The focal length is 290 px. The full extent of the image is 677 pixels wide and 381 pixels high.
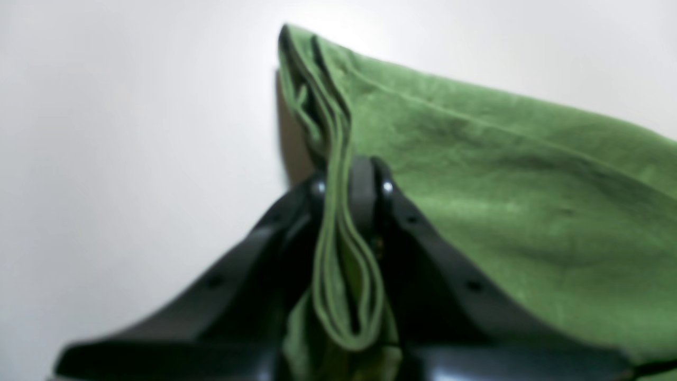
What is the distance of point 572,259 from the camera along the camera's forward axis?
0.466 ft

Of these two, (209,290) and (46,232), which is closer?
(209,290)

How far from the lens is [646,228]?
14.7 cm

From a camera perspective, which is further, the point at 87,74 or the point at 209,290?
the point at 87,74

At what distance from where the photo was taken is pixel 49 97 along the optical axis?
11.9 cm

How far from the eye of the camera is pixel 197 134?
0.416 ft

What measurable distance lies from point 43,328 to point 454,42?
224 millimetres

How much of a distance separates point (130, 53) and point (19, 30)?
4.7 centimetres

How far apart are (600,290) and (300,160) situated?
0.16m

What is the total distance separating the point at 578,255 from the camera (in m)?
0.14

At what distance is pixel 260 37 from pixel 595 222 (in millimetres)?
191

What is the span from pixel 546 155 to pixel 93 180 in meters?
0.21

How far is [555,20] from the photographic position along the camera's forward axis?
0.17m

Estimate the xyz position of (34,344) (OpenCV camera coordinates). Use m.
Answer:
(-0.117, 0.057, 0.105)

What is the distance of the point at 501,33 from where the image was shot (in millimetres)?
160

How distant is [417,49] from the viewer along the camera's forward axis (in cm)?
15.1

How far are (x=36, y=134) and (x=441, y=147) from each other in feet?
0.57

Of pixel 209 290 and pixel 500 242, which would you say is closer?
pixel 209 290

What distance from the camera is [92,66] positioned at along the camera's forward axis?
0.407 ft

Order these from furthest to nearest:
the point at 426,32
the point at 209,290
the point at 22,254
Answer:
1. the point at 426,32
2. the point at 22,254
3. the point at 209,290

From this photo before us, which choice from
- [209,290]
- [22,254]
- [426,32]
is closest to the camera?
[209,290]

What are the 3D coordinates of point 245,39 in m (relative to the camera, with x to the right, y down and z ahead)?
(-0.047, -0.073, 0.137)

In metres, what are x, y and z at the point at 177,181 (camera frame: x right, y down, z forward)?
(-0.071, -0.005, 0.123)
